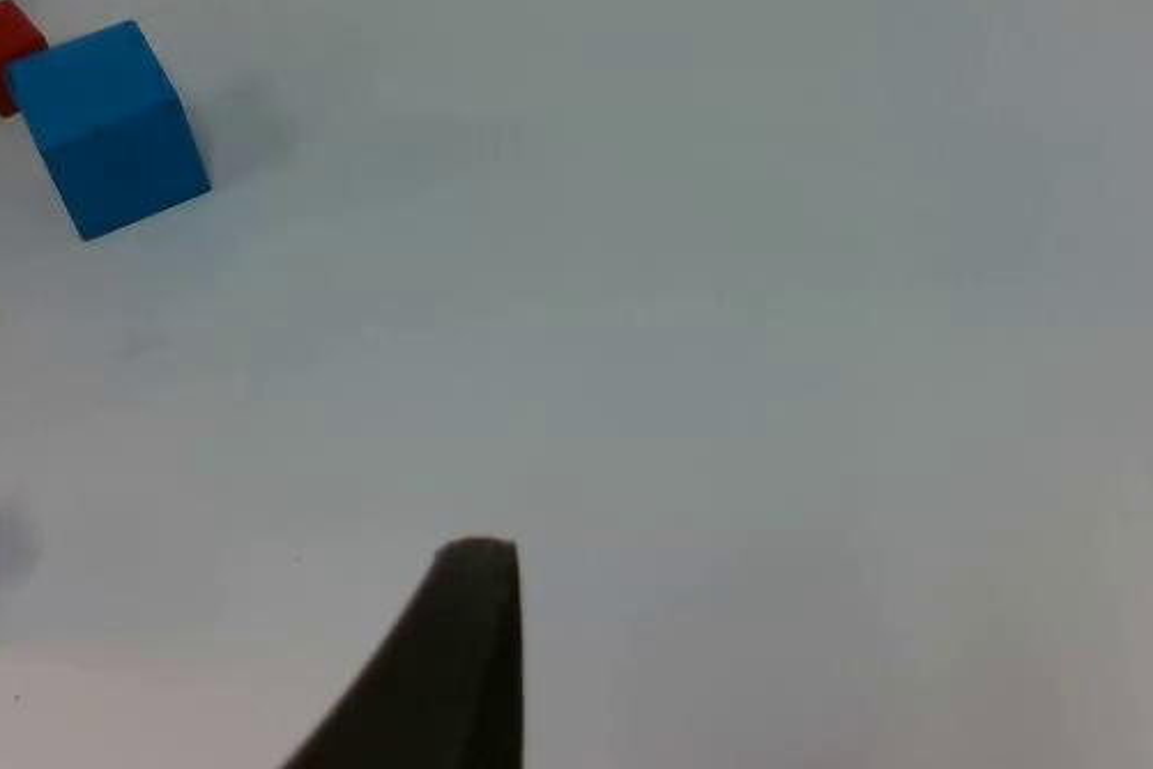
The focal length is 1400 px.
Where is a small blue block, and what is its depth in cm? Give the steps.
Pixel: (100, 102)
Edge pixels: (73, 42), (144, 215)
Apparent size = √((144 - 73)² + (215 - 42)²) = 187 px
Physical size ≈ 6.6 cm
Distance from the camera = focal length × physical size / apparent size = 1400 × 6.6 / 187 = 49.4 cm
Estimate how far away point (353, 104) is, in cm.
55.6
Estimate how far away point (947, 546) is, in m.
0.42
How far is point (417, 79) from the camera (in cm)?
56.3
